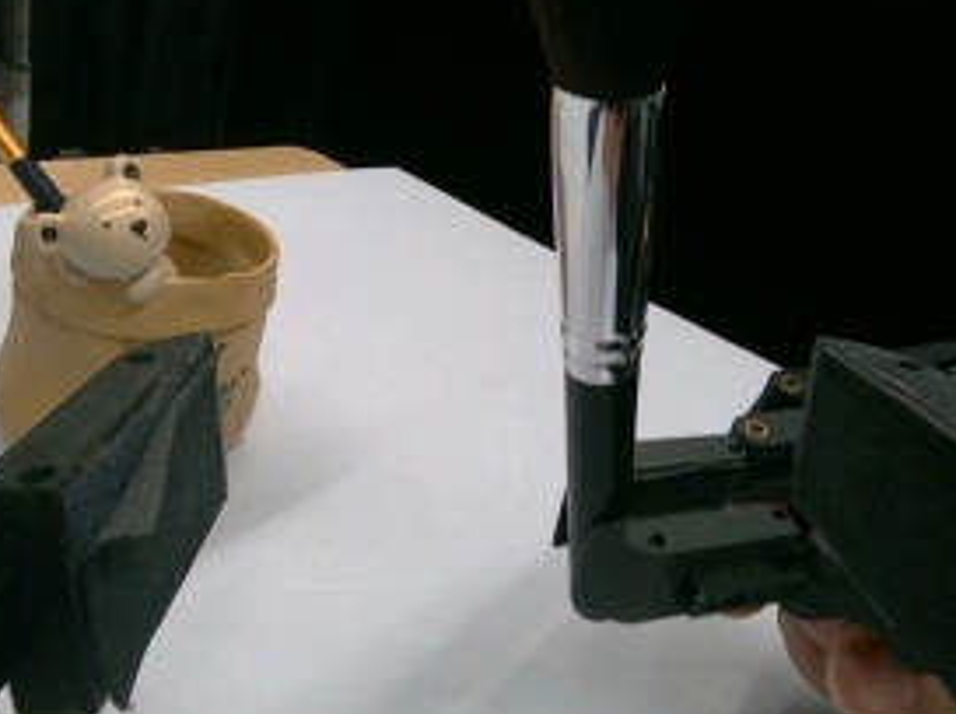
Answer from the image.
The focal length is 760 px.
Any idea how wide the silver ferrule is? Answer: Approximately 1.2 centimeters.
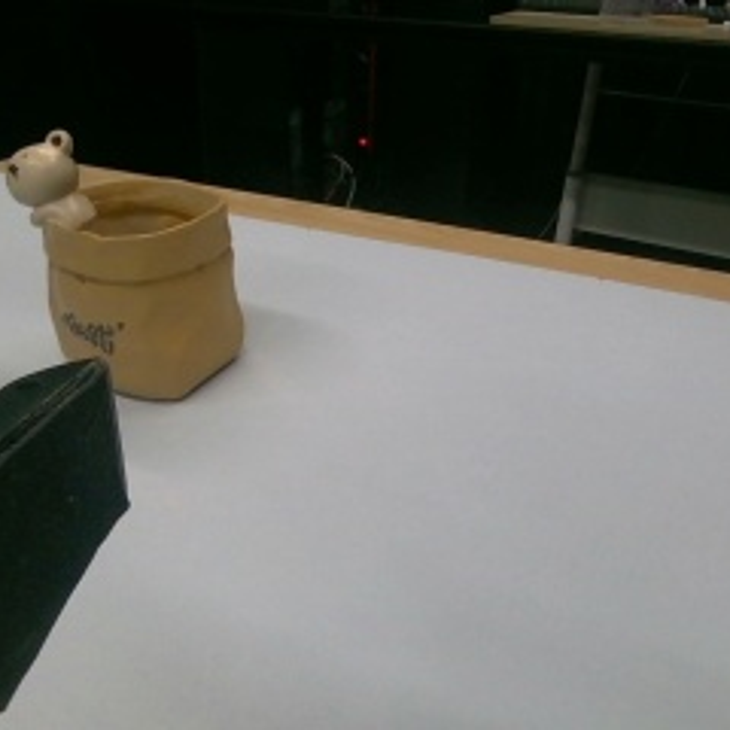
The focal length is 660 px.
Any idea how wide the tan cup is? Answer: Approximately 7.8 centimeters.
